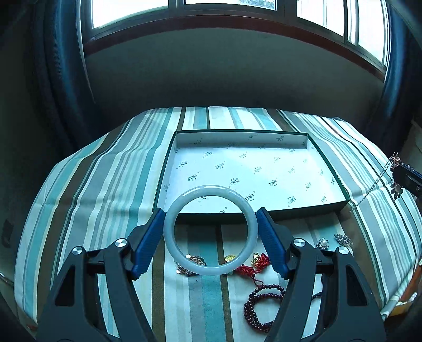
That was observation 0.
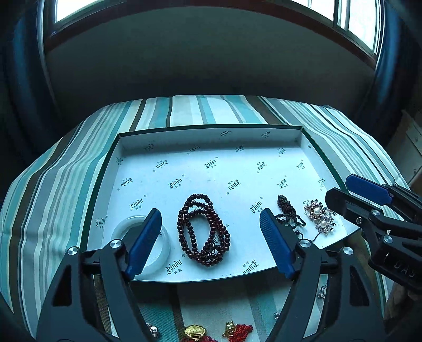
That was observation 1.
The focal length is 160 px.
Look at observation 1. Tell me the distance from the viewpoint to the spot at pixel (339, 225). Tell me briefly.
Around 16.6 centimetres.
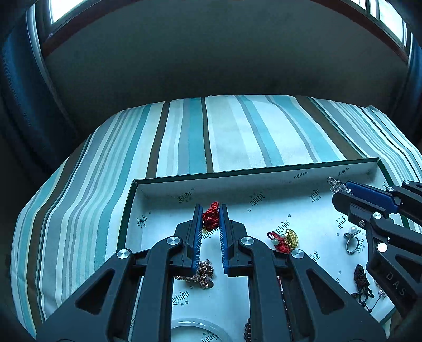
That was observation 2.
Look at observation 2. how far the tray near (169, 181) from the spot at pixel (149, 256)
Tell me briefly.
Somewhere around 9.5 centimetres.
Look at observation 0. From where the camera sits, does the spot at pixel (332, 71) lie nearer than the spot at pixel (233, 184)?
Nope
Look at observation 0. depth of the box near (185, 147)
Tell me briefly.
Approximately 36.3 centimetres.
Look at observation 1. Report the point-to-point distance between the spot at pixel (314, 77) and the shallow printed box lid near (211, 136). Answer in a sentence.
They're about 80.2 centimetres apart.
